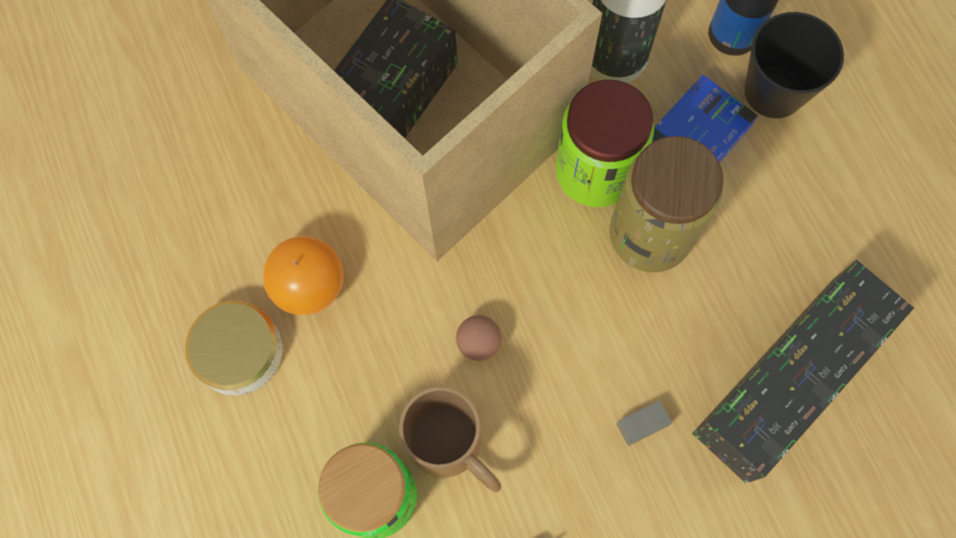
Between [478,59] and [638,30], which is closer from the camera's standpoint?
[638,30]

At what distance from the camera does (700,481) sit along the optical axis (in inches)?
35.03

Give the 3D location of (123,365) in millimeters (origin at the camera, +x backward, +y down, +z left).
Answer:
(-928, 92, 338)

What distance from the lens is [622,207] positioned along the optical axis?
2.842 feet

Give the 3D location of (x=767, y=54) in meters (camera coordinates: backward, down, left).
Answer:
(-0.988, -0.218, -0.294)

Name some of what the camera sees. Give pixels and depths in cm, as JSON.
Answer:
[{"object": "mug", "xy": [444, 436], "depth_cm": 90.1}, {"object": "jar", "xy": [665, 203], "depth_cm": 81.0}]

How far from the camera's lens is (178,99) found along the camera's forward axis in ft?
3.312

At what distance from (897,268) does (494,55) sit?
17.72 inches

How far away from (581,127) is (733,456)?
12.51 inches

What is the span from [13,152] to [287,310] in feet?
1.143

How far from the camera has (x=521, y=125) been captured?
0.839 meters

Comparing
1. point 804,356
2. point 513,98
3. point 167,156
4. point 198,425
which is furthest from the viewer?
point 167,156

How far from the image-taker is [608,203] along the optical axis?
95.6cm

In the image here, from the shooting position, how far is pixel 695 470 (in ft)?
2.929

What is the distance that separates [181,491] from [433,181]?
381 millimetres

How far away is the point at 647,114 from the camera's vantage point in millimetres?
863

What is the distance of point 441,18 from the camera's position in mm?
1027

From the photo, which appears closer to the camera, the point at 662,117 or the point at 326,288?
the point at 326,288
